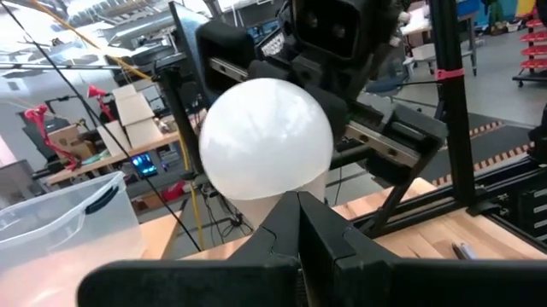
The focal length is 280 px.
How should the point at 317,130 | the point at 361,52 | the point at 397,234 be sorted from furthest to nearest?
the point at 397,234, the point at 361,52, the point at 317,130

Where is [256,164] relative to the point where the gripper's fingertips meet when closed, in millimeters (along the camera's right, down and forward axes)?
(-18, -16, 9)

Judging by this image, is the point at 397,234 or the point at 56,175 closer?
the point at 397,234

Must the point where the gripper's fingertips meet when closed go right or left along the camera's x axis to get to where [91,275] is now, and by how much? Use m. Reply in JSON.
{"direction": "left", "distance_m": 0.034}

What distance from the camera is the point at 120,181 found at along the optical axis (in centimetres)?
77.9

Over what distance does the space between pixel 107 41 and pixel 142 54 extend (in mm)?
532

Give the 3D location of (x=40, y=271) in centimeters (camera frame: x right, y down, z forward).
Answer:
(-52.4, 25.7, 61.0)

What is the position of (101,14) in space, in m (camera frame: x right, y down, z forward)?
(-2.593, -2.108, 4.061)

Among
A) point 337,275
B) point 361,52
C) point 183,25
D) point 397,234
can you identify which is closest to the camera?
point 337,275

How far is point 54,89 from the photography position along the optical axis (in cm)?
389.6

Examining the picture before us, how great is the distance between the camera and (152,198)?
7.948 feet

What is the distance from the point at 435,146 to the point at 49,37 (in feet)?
17.810

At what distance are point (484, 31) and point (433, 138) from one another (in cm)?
637.6

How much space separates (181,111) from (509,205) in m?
0.981

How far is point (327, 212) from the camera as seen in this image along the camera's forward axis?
0.273 ft

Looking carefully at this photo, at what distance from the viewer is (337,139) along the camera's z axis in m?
0.179

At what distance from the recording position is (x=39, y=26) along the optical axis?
393.5cm

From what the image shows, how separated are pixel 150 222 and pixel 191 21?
2.451 feet

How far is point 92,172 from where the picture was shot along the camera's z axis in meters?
2.290

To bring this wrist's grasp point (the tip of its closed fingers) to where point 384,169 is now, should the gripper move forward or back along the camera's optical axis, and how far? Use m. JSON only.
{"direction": "forward", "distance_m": 0.085}

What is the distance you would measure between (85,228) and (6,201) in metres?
3.667

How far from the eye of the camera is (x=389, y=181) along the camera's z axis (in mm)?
195

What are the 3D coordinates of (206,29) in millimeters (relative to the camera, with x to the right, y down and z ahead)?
(-50, -91, 197)

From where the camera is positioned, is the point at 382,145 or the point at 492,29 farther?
the point at 492,29

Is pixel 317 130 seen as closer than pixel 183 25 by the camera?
Yes

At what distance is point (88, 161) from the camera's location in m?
2.125

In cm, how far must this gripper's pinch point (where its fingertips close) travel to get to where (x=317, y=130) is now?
3.3
